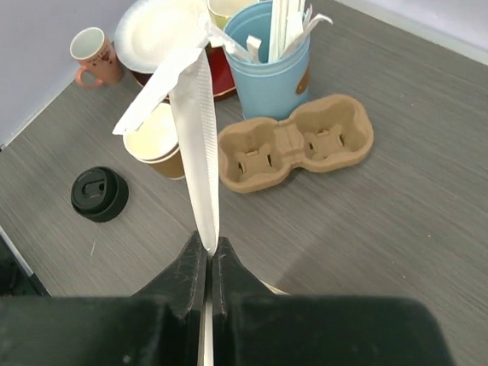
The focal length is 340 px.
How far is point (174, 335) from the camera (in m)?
0.04
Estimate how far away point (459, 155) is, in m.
0.45
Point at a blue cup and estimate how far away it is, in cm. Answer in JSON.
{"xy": [269, 90], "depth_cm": 43.4}
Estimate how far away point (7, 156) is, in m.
0.66
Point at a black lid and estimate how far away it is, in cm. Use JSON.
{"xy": [100, 192], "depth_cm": 52.6}
